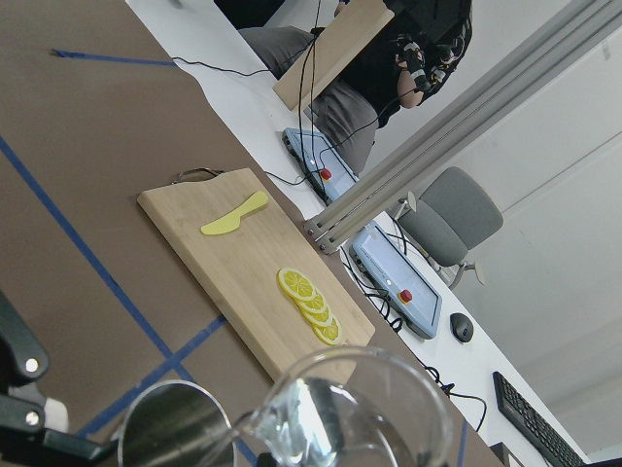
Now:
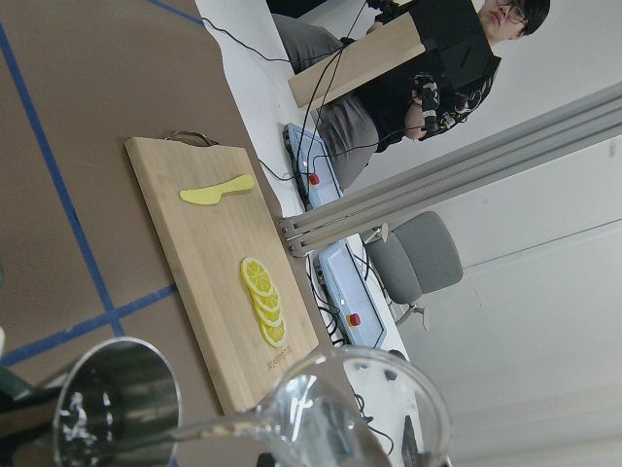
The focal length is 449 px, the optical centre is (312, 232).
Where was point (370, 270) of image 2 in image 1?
[408, 244]
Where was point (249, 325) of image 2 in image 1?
[302, 332]
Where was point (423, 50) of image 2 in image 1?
[392, 15]
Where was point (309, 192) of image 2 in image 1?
[325, 187]
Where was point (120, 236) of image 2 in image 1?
[159, 286]
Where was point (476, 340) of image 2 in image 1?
[537, 278]
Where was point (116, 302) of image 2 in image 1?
[173, 347]
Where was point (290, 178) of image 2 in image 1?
[302, 180]
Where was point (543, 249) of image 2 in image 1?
[577, 169]
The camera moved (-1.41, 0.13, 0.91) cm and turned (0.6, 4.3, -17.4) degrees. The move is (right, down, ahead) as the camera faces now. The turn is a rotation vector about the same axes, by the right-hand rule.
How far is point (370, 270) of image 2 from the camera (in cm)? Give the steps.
In image 1: (408, 244)
Lens distortion: small
Corrected for the turn = (408, 244) rotated by (-0.6, -4.3, 17.4) degrees = (365, 271)
Shift in x = 365 − 370 = -5 px, too small to triangulate
Depth by eye ≈ 140.0 cm
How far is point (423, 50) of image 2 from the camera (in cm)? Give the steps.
In image 1: (392, 15)
Lens distortion: small
Corrected for the turn = (392, 15) rotated by (-0.6, -4.3, 17.4) degrees = (417, 52)
Shift in x = 417 − 423 = -6 px, too small to triangulate
Depth by eye ≈ 125.6 cm
